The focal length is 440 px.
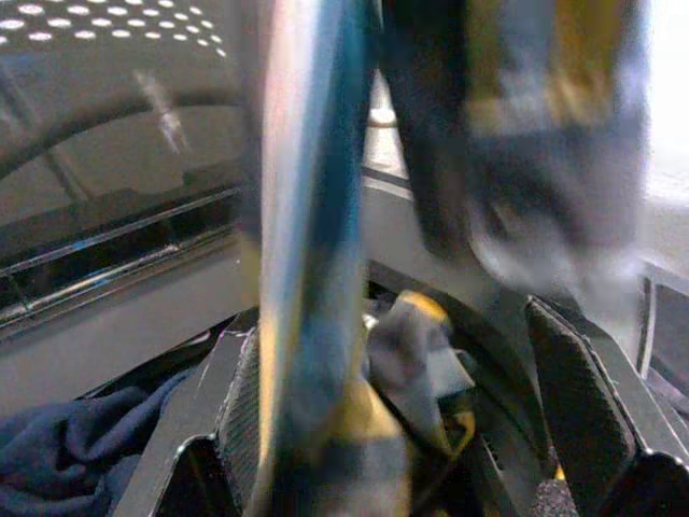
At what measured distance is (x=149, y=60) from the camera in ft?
1.00

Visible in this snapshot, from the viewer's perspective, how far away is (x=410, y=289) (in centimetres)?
37.4

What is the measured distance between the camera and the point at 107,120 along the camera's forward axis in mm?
304

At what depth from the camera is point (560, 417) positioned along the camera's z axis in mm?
88

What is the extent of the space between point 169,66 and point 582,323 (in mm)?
324

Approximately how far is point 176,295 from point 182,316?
20 millimetres

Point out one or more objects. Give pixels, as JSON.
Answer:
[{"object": "cloth", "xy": [313, 270]}]

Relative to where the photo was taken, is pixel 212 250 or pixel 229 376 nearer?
pixel 229 376

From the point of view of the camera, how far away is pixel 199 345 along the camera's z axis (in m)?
0.37

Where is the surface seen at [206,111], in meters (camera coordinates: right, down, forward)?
(-0.111, -0.115, 0.345)

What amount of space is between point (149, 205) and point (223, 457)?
0.31 m

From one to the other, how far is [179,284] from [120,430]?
0.360 ft

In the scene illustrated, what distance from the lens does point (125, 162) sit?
12.69 inches

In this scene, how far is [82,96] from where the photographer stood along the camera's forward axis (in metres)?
0.29

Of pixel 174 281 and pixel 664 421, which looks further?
pixel 174 281

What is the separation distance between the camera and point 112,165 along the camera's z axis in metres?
0.32

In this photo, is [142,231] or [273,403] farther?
[142,231]

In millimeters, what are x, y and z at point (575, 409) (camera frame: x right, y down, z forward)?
(43, 29, 82)
